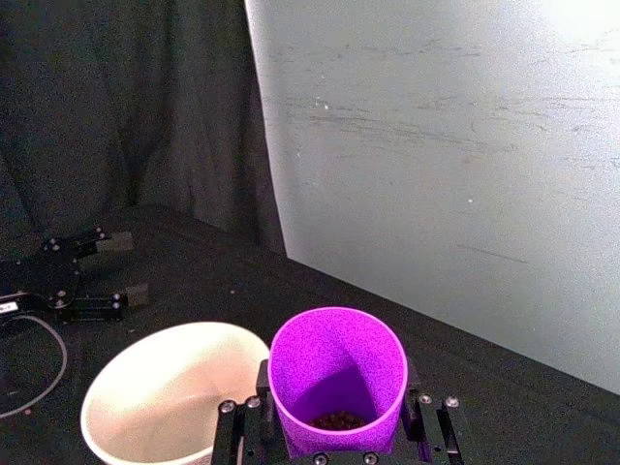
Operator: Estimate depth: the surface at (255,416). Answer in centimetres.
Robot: 13.2
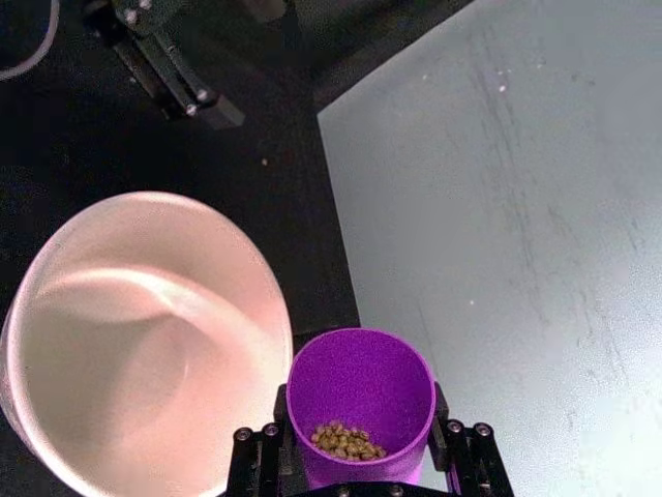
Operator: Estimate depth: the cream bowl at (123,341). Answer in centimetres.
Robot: 22.0
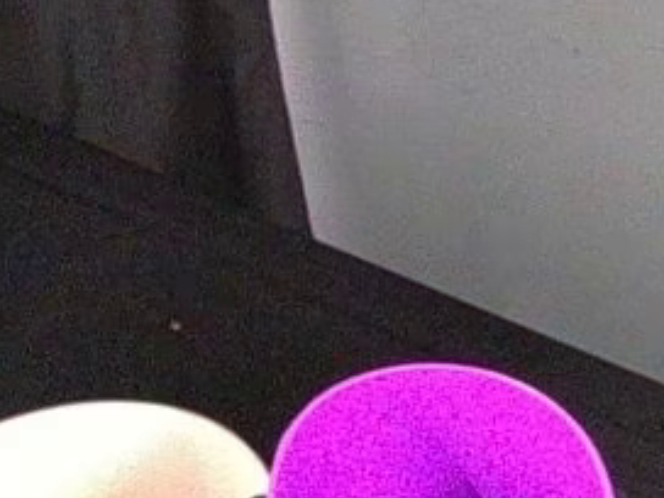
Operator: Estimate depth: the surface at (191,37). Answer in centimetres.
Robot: 90.7
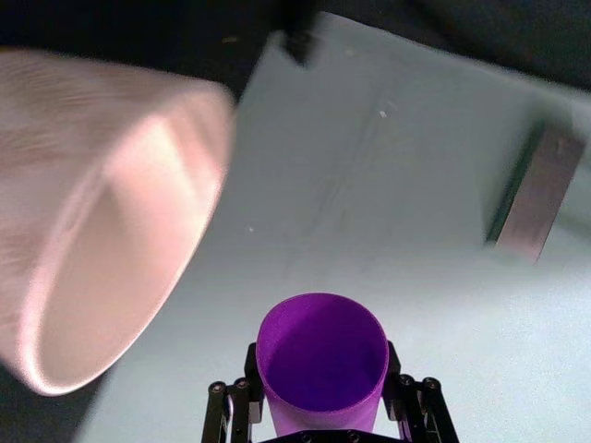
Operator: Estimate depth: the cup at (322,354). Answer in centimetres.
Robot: 16.7
